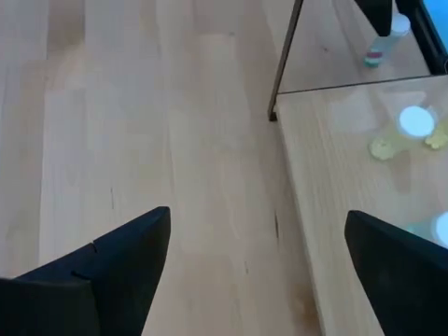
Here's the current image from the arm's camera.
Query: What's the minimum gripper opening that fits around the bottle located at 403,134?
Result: 2.6 centimetres.
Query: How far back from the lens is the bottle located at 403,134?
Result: 23.3 centimetres.
